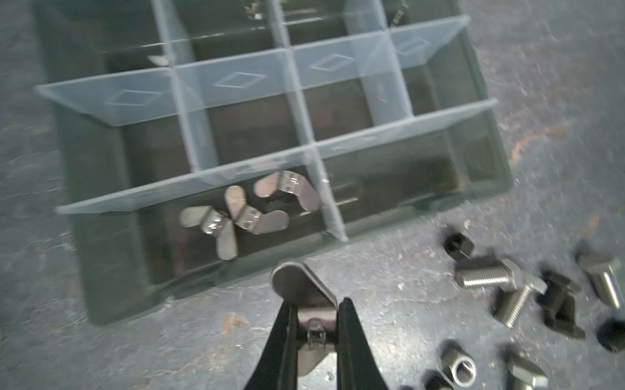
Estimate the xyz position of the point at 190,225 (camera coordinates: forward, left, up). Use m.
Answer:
(0.171, 0.099, -0.027)

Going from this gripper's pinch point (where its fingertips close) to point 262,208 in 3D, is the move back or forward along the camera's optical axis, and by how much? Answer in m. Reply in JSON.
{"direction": "forward", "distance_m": 0.092}

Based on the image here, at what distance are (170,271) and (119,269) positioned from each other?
0.03 metres

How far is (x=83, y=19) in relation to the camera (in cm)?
15.5

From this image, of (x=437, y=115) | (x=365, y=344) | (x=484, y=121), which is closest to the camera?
(x=365, y=344)

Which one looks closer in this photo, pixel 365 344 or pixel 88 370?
pixel 365 344

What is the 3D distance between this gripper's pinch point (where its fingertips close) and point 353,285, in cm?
10.8

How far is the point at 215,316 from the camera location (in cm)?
17.5

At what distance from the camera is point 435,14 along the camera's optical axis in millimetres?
197

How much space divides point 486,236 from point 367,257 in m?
0.12

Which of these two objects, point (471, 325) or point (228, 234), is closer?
point (228, 234)

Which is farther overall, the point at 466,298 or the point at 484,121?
the point at 466,298

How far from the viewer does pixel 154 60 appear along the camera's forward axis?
0.18 metres

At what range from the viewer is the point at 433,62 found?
210 millimetres

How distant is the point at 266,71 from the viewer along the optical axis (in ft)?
0.53

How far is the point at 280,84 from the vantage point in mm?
180

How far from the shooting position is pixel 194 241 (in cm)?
17.6

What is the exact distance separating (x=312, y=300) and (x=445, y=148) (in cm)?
20.0

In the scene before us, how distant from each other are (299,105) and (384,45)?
7.8 centimetres

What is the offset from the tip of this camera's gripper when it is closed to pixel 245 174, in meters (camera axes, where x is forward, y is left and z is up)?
(0.068, 0.052, 0.061)

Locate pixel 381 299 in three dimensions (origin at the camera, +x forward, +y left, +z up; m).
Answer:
(0.195, -0.059, -0.093)

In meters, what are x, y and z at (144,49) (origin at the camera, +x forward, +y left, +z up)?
(0.184, 0.146, 0.110)

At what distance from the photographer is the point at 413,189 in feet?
0.68

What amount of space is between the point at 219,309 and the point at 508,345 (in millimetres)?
269

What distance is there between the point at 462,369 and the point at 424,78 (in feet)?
0.84

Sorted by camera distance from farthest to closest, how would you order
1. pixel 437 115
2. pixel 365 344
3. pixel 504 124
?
pixel 504 124
pixel 437 115
pixel 365 344

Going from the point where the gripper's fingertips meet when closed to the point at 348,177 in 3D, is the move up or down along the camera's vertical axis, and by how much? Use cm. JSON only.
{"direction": "up", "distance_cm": 6.1}
